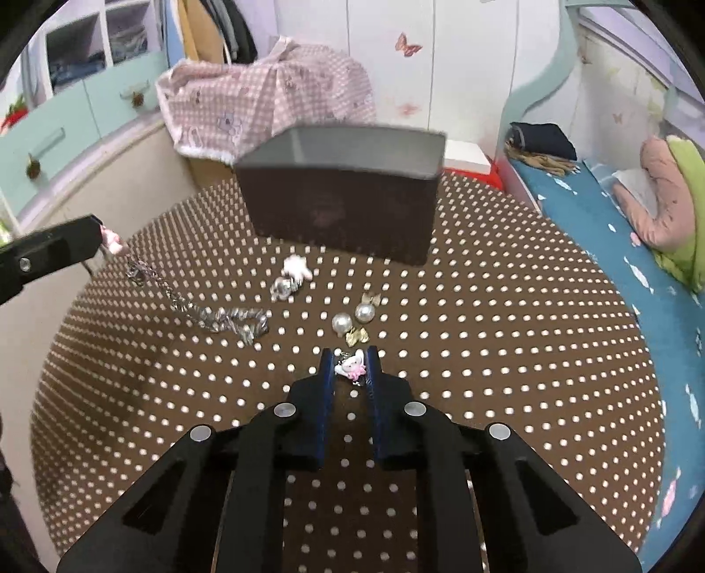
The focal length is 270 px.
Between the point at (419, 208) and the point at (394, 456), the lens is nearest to the point at (394, 456).
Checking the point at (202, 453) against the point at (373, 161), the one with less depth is the point at (202, 453).
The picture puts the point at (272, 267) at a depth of 19.4 cm.
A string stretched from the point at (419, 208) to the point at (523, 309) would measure 9.6 cm.
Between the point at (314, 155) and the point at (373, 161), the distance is 4.1 cm.
